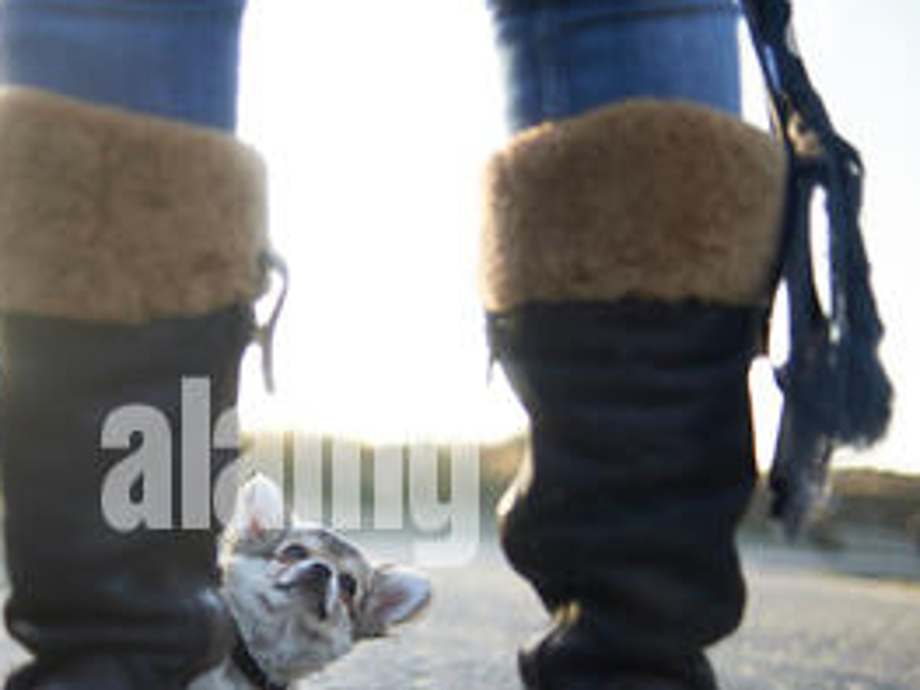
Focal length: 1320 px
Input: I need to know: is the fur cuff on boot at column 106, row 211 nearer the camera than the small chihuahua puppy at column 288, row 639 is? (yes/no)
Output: yes
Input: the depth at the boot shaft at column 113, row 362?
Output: 633 mm
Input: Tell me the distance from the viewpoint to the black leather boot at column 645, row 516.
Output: 614 mm
